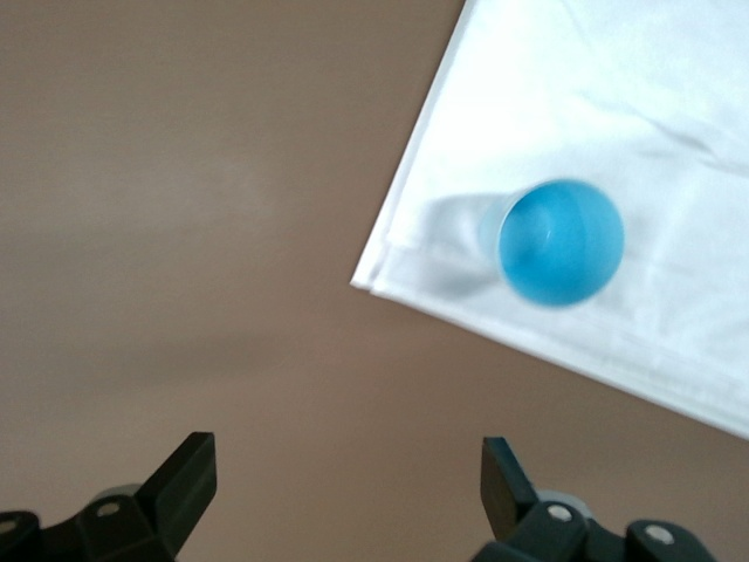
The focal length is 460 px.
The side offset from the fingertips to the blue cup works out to 14.2 centimeters to the right.
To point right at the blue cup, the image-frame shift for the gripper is up.
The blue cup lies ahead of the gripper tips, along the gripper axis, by 17.7 centimeters.
